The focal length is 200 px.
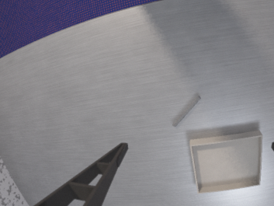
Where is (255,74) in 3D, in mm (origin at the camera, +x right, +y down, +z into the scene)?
(185, -45, 280)

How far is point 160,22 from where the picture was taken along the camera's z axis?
0.296m

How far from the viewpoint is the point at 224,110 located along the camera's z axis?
31.3 centimetres

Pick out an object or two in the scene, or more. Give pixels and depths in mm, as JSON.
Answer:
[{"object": "tray", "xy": [227, 162], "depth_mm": 339}]

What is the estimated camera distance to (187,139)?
1.139ft

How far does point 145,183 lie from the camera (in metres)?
0.405

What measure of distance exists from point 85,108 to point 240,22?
0.307 metres

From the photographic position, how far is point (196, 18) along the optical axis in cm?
27.9

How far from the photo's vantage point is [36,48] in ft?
1.219

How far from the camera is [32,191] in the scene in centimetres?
54.0

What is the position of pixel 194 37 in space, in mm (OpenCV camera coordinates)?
(85, -100, 289)

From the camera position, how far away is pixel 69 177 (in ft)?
1.512

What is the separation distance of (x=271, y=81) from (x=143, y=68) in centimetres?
21.0
